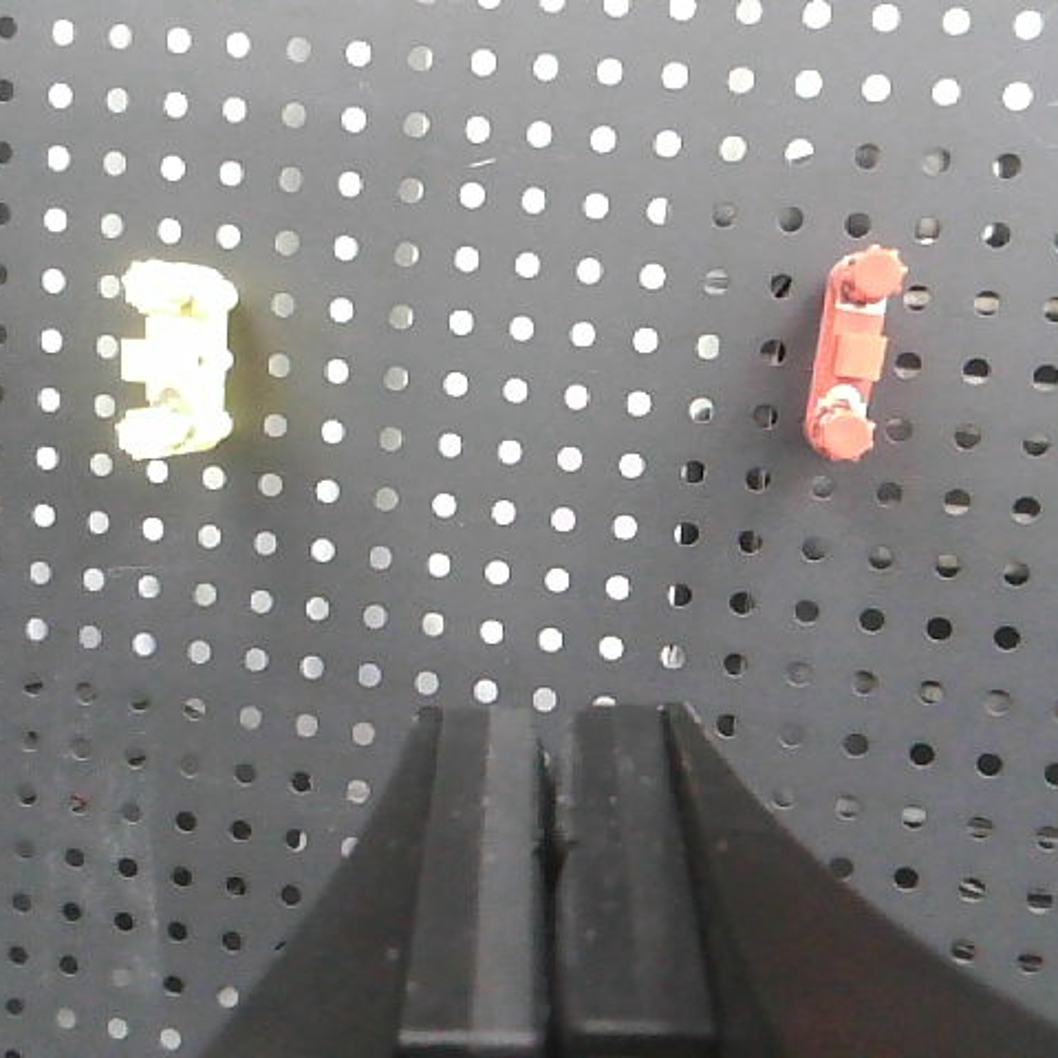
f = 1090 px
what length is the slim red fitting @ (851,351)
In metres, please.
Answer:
0.049 metres
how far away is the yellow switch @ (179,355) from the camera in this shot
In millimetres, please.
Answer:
274 millimetres
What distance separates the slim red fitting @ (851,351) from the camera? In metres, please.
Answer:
0.254 metres
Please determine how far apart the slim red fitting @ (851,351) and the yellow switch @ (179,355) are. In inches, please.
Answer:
6.4 inches
